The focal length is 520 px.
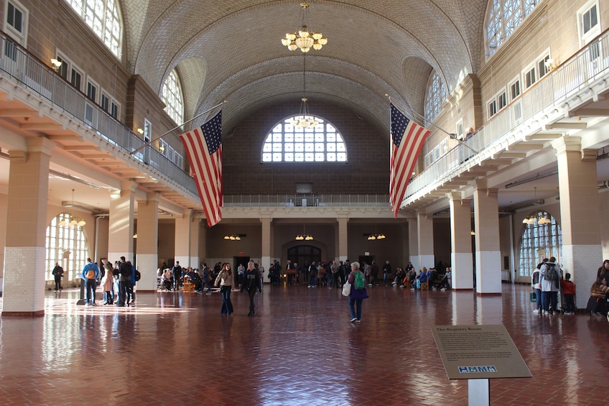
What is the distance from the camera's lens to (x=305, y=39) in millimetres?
20859

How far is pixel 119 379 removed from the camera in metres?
6.21

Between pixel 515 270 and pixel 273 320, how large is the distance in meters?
24.0

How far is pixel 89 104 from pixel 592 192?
1395cm

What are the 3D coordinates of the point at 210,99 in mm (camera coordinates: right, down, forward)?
(-5641, -6224, 31547)

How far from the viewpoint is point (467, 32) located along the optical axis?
68.1 feet

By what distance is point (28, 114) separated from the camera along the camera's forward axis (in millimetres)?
11641

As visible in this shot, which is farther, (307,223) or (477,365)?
(307,223)

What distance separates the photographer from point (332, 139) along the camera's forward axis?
4047cm

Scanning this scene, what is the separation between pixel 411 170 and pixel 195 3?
1225 cm

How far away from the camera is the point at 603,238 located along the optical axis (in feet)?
74.0

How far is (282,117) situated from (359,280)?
29543mm

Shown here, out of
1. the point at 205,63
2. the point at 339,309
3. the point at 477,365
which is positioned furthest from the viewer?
the point at 205,63

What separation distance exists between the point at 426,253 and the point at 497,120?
50.8 ft

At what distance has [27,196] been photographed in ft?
44.2

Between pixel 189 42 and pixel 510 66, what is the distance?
14.3 meters

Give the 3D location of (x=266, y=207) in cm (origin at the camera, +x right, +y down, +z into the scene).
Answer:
(-245, 28, 3347)

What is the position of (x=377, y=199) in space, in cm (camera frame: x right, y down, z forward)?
(494, -24, 3550)

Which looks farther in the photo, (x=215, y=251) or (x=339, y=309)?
(x=215, y=251)

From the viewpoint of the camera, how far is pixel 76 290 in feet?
86.2

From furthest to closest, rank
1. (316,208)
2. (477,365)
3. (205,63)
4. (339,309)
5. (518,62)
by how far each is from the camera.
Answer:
1. (316,208)
2. (205,63)
3. (518,62)
4. (339,309)
5. (477,365)

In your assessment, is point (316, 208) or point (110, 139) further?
point (316, 208)

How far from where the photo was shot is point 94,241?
33188 mm
